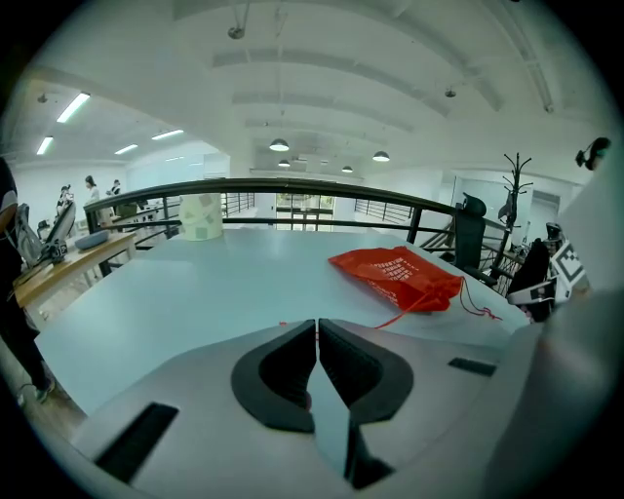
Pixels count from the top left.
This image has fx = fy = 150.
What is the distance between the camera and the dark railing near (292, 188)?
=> approximately 0.77 m
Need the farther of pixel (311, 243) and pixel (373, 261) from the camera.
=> pixel (311, 243)
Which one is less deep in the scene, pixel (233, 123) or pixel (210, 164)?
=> pixel (233, 123)
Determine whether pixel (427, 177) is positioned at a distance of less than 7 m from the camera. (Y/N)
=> Y
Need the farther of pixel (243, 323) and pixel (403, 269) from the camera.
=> pixel (403, 269)
